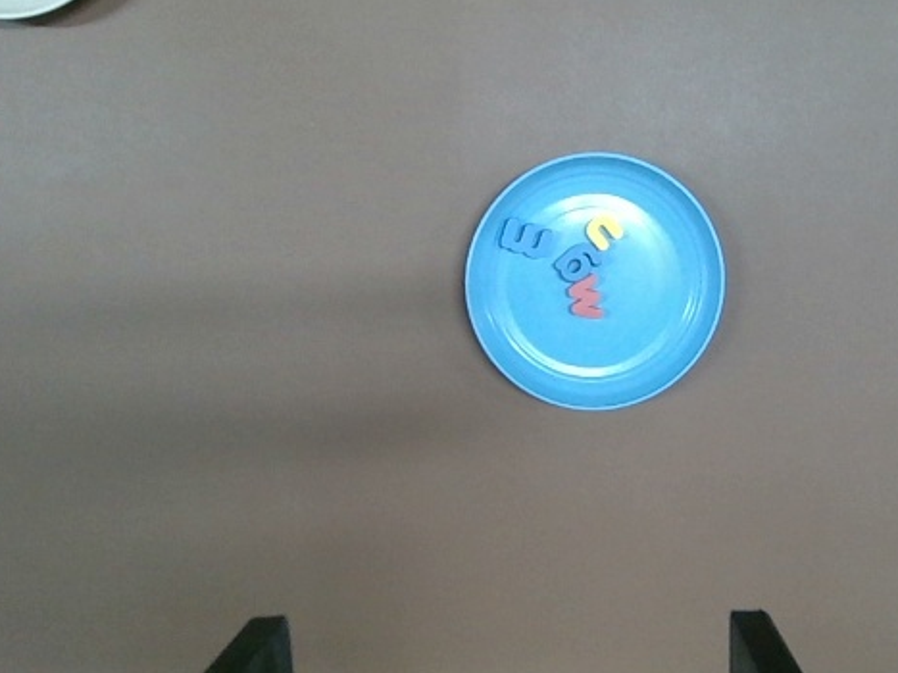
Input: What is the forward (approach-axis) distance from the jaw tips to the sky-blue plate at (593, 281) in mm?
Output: 432 mm
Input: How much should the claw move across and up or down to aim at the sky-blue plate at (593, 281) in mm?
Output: Right 39 mm and up 66 mm
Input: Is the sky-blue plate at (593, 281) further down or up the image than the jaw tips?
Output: Up
